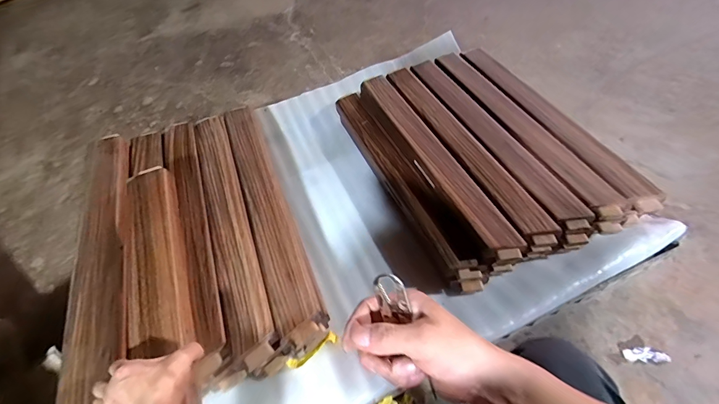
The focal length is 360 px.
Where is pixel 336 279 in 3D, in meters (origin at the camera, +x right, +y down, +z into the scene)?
(-0.051, 0.176, 0.822)

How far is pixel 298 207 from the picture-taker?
95.7 centimetres

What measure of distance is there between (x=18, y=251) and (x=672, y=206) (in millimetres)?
2079

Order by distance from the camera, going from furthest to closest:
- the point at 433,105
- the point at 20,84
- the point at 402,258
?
the point at 20,84 → the point at 433,105 → the point at 402,258

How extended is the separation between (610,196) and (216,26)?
87.69 inches

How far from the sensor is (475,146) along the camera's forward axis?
893 mm

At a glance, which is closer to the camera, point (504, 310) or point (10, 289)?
point (504, 310)

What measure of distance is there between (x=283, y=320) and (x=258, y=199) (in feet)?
0.938

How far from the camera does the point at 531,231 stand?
73.1 cm

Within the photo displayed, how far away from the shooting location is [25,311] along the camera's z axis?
40.15 inches

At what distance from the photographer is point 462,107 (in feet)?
3.268

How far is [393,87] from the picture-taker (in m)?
1.074

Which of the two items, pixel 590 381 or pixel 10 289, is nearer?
pixel 590 381

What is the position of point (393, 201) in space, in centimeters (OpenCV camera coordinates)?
(8.4, -0.1, 89.7)

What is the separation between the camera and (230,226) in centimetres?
74.6

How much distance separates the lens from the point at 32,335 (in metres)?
0.949

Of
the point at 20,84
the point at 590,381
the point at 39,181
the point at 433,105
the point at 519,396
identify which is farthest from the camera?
the point at 20,84

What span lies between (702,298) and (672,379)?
0.246 metres

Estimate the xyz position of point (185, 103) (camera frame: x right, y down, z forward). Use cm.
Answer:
(-78.6, -44.6, 163.5)

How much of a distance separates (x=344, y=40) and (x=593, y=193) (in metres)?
1.580

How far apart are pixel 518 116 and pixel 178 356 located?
916mm

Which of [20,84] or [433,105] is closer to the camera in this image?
[433,105]

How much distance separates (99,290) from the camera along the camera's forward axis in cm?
63.2
